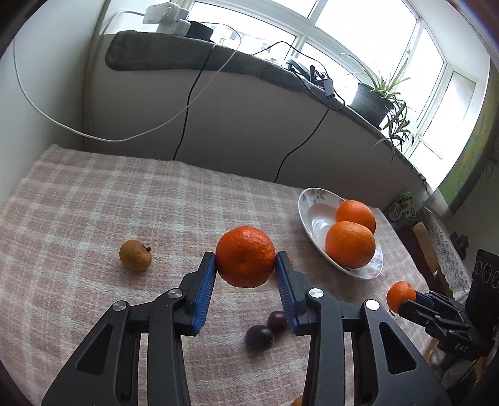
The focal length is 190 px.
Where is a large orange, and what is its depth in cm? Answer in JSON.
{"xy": [245, 254], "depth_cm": 11.0}
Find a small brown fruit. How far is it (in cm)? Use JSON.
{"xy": [136, 257], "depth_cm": 13.5}
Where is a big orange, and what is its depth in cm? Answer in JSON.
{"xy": [351, 210], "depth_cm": 26.8}
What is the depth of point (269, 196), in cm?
30.4
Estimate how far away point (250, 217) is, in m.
0.253
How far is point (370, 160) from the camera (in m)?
0.525
